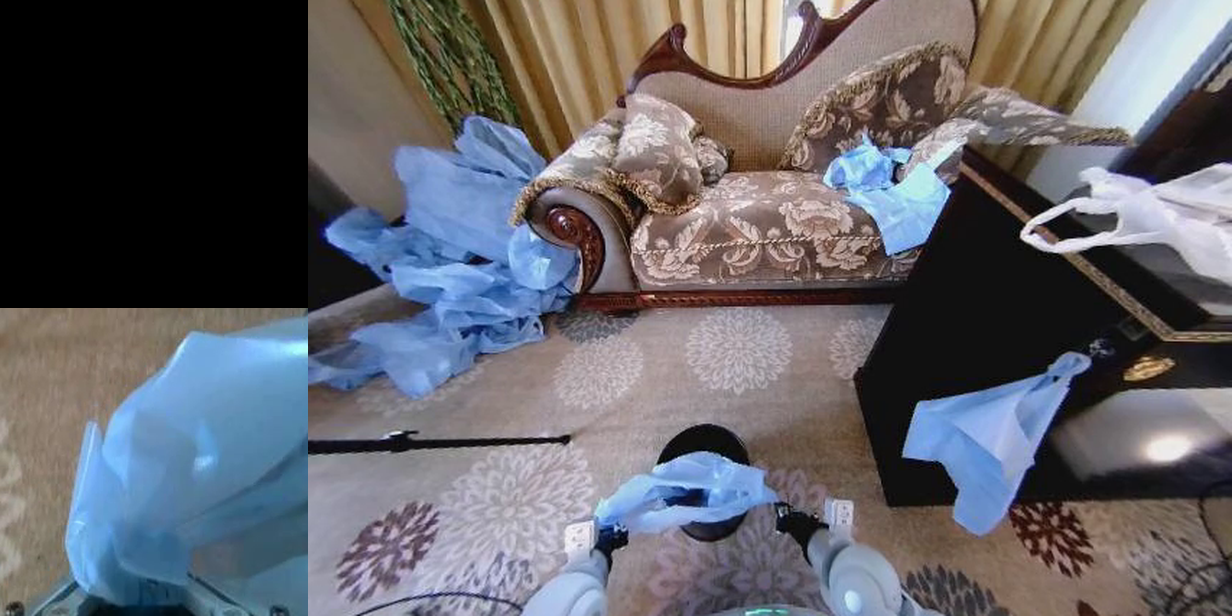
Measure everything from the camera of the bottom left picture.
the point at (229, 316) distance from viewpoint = 54 cm
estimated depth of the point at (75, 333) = 55 cm
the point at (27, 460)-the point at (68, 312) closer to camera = the point at (27, 460)
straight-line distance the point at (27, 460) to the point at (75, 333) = 16 cm
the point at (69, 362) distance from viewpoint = 53 cm
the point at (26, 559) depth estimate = 43 cm
